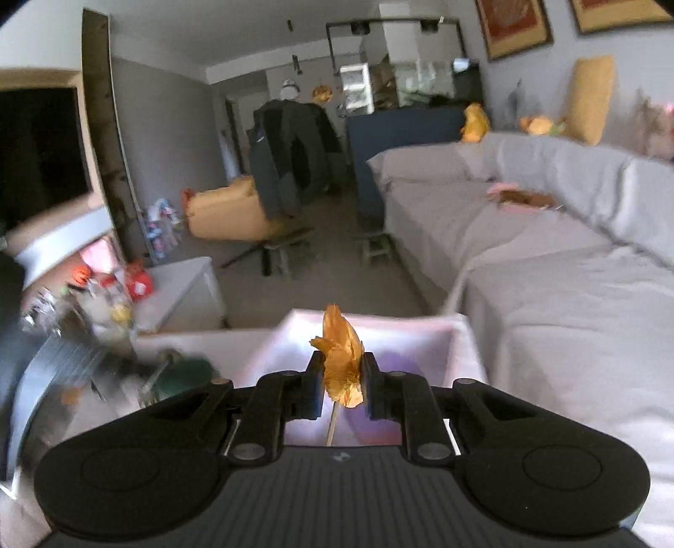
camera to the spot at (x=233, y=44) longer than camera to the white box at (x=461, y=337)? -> Yes.
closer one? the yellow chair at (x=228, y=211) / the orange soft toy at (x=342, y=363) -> orange soft toy
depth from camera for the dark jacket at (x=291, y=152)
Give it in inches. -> 64.2
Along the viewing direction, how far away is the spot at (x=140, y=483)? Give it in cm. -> 3.9
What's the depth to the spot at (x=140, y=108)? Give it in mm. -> 2549
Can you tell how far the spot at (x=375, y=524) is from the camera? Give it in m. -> 0.038
